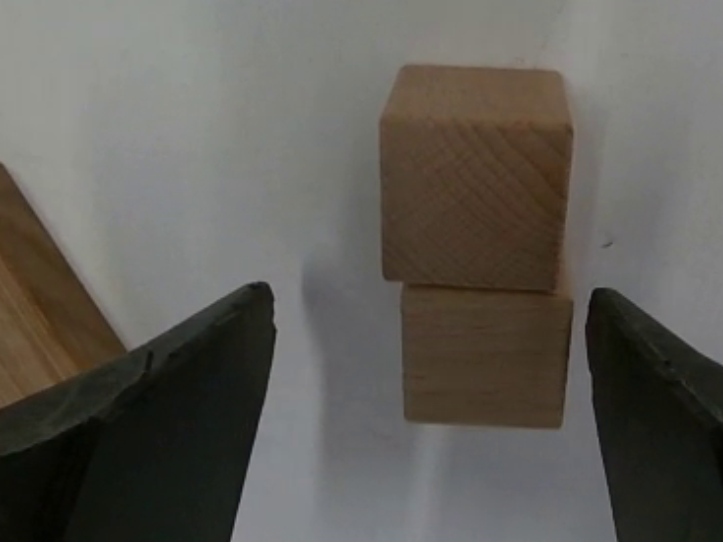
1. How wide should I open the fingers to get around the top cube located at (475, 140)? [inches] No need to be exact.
1 in
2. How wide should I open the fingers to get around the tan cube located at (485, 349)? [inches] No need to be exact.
1 in
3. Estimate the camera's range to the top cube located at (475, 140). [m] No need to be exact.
0.12 m
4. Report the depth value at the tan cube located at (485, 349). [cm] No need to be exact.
14 cm
